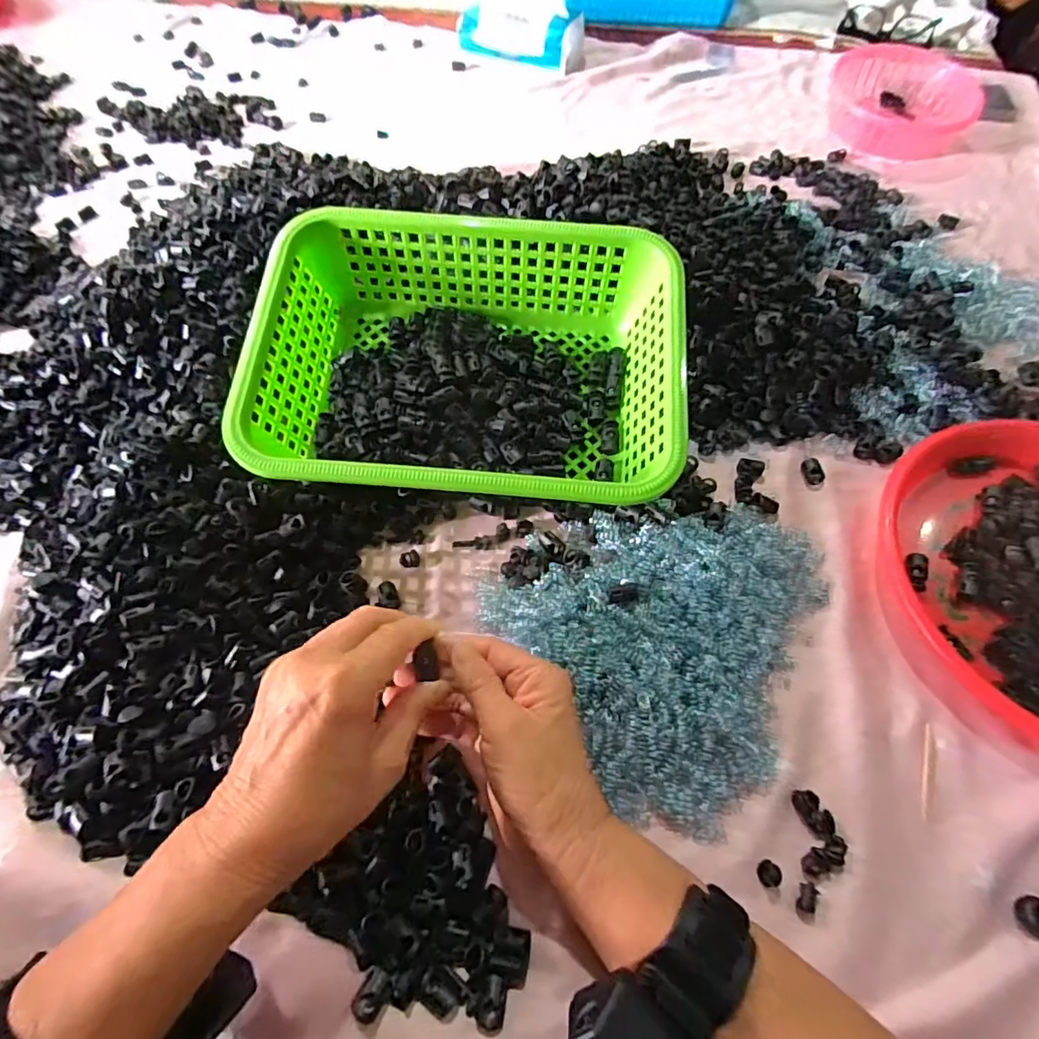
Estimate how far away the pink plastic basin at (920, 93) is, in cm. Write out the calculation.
Endpoints: (828, 102), (984, 102)
True size ~ 19.3 cm
Size in the image = 984 - 828 = 156 px
Focal length ~ 540 px
Distance from the camera = focal length * true size / size in the image = 540 * 19.3 / 156 = 66.8 cm
